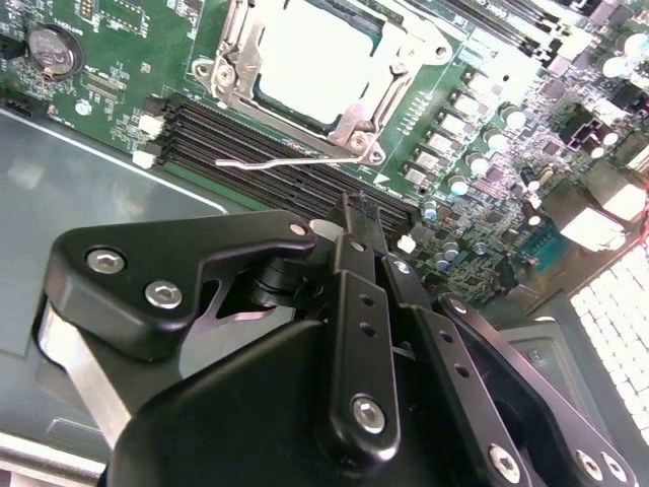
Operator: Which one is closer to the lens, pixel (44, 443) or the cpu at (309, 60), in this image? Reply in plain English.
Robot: Out of pixel (44, 443) and the cpu at (309, 60), closest to the camera is pixel (44, 443).
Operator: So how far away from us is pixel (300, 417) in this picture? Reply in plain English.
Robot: Pixel (300, 417) is at a depth of 0.067m.
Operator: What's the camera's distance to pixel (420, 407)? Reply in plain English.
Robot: In this image, the depth of pixel (420, 407) is roughly 0.081m.
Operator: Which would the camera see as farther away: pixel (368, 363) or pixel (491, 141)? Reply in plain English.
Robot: Of pixel (368, 363) and pixel (491, 141), the more remote from the camera is pixel (491, 141).
